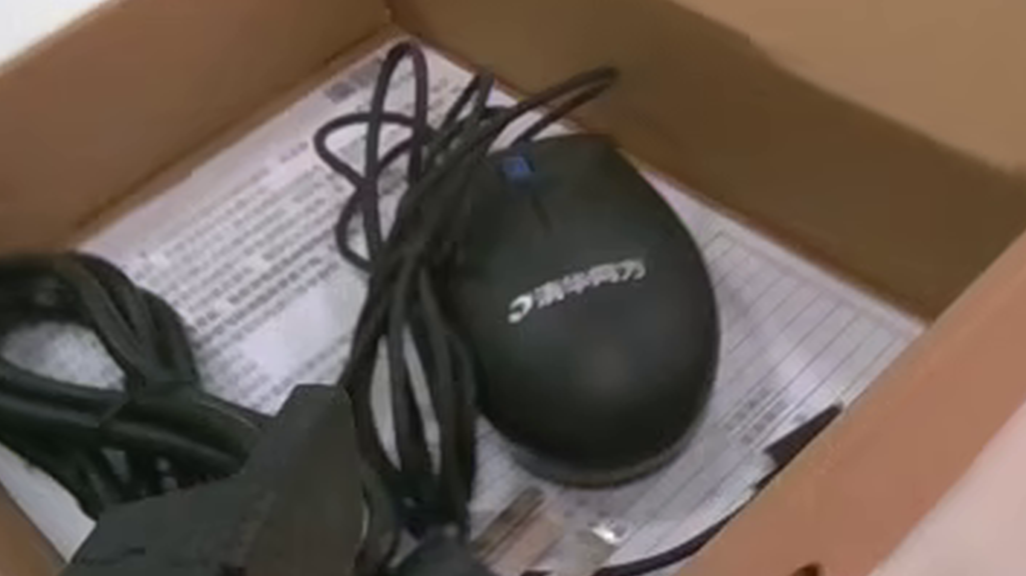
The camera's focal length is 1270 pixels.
**Nearer to camera: the mouse, or the sheet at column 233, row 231?
A) the sheet
B) the mouse**
B

**Hey, how wide's the mouse?
A) 4.4 inches
B) 2.3 inches
C) 1.2 inches**
B

